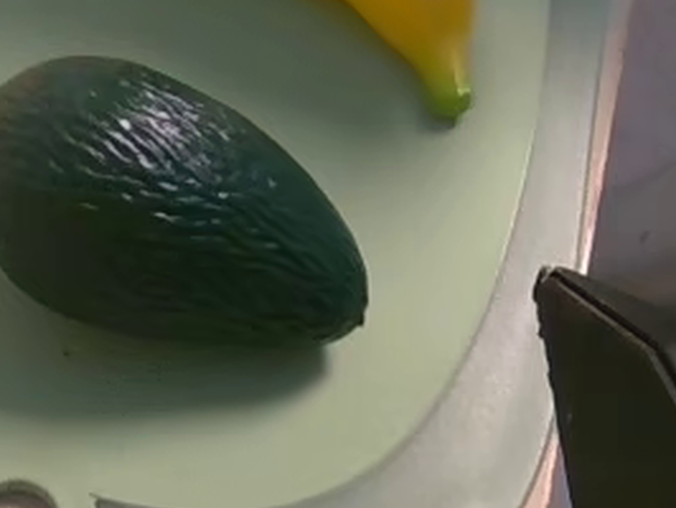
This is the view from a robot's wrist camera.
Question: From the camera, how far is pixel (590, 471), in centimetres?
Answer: 11.5 cm

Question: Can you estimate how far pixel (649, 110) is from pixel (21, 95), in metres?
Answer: 1.134 m

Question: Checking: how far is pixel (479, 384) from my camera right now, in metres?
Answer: 0.241 m

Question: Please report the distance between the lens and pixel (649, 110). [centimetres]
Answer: 124.3 cm

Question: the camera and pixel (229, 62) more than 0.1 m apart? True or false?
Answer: True

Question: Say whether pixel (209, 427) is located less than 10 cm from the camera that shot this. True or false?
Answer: False

